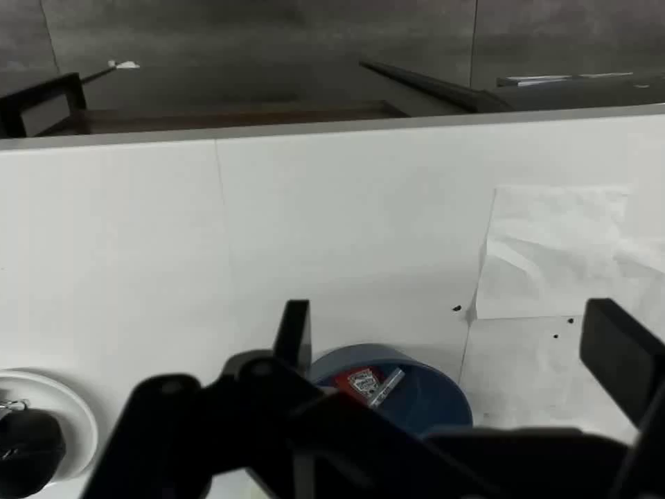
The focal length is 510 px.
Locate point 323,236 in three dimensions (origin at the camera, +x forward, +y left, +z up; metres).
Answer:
(0.389, 0.007, 0.010)

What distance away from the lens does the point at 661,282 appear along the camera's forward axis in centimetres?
44.8

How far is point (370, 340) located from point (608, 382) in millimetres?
301

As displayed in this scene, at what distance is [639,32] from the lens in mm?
1212

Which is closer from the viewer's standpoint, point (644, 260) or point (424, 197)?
point (424, 197)

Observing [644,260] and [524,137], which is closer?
[524,137]

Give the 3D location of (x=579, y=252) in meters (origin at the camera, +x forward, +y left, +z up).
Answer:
(0.424, -0.210, -0.003)

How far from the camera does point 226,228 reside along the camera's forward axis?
0.376 metres

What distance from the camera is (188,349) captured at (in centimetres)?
41.6

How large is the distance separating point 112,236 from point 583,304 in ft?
1.291

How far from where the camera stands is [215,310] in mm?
404

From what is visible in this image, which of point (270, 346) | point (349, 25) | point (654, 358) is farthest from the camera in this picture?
point (349, 25)

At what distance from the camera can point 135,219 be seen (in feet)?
1.195

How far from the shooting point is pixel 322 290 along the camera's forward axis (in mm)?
410

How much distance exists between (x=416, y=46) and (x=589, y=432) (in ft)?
3.024

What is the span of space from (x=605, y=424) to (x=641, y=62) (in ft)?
3.575

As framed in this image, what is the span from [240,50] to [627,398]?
1.125 meters

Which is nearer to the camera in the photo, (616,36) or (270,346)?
(270,346)

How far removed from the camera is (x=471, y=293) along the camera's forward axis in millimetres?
429

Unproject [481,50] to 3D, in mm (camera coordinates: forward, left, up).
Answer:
(1183, -350, 468)

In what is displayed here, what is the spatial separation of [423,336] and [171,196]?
0.237 metres

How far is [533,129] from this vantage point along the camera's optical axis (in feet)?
1.228

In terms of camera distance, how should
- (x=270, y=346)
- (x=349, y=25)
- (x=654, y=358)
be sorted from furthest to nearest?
(x=349, y=25)
(x=270, y=346)
(x=654, y=358)
